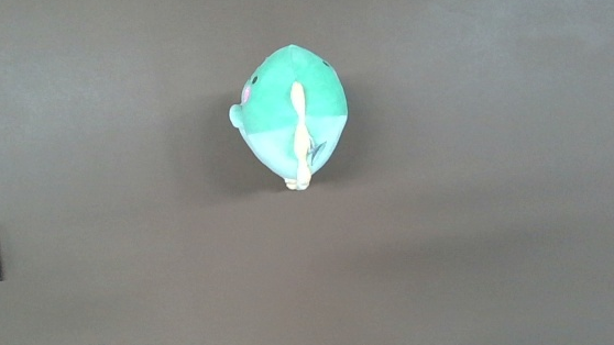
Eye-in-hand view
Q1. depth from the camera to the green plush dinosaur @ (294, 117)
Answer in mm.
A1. I'd estimate 383 mm.

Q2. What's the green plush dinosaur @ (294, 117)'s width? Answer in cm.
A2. It's about 10.6 cm across.

